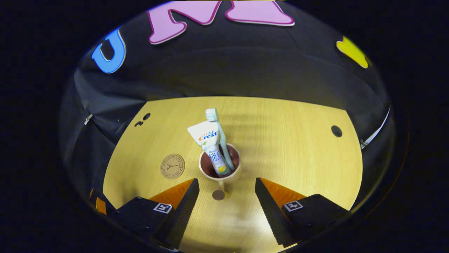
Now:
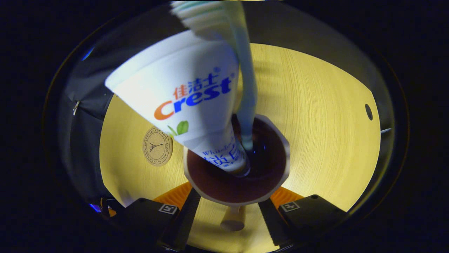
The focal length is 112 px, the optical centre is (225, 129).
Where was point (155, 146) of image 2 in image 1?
[172, 166]
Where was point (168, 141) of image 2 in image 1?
[182, 163]
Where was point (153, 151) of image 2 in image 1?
[169, 169]
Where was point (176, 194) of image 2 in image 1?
on the gripper
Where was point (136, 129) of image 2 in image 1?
[155, 154]
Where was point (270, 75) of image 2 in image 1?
[249, 121]
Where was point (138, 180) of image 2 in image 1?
[148, 191]
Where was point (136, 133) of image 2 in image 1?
[155, 156]
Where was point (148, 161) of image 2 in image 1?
[163, 176]
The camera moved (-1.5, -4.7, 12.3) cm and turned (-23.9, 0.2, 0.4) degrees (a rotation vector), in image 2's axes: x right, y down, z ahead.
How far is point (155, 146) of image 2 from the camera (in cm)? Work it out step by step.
Same point in image 1: (172, 166)
Lens distortion: too large to triangulate
Depth by eye ≈ 21.5 cm
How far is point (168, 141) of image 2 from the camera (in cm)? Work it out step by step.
Same point in image 1: (182, 163)
Lens distortion: too large to triangulate
Depth by eye ≈ 21.0 cm
